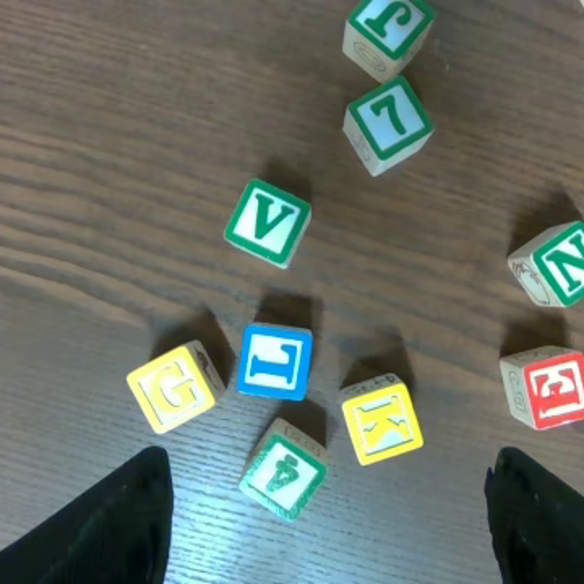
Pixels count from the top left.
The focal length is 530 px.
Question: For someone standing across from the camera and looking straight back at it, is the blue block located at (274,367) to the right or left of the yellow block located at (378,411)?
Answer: Right.

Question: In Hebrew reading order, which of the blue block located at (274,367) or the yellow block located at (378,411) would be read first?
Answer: The yellow block.

